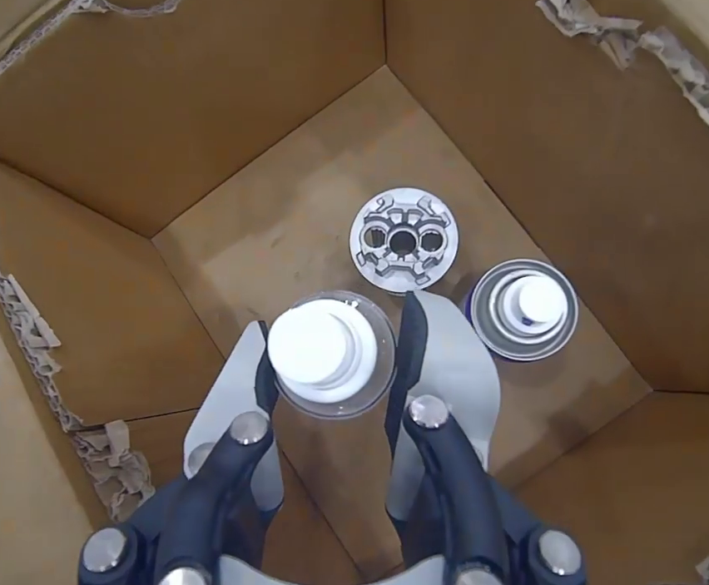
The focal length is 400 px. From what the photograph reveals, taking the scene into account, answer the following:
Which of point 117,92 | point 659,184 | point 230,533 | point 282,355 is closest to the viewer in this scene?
point 230,533

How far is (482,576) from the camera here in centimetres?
6.2

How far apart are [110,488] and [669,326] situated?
0.249m

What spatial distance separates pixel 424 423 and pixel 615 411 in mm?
219

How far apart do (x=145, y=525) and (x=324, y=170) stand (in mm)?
253

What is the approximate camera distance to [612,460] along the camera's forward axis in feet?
0.662

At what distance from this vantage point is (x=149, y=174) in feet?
0.822

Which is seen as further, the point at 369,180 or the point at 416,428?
the point at 369,180

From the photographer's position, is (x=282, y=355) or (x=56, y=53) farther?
(x=56, y=53)

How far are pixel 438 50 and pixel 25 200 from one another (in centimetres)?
22.6

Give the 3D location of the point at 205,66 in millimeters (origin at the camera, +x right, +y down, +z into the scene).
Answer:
(-79, -117, 214)

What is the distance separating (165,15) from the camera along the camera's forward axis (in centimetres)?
18.3

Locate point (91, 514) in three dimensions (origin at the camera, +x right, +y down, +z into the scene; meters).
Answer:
(-0.083, 0.070, 0.122)

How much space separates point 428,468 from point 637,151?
14.6cm

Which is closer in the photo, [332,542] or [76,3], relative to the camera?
[76,3]

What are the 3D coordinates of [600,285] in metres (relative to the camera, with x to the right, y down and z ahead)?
(0.139, -0.001, 0.229)

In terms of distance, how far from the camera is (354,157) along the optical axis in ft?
0.961

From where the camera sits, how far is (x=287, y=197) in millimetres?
294

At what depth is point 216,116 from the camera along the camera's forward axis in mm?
245

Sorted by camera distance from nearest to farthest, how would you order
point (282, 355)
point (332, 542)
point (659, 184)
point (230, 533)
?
point (230, 533) → point (282, 355) → point (659, 184) → point (332, 542)

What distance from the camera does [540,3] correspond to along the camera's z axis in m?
0.146

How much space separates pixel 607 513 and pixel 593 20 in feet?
0.630

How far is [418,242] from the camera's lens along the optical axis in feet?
0.730
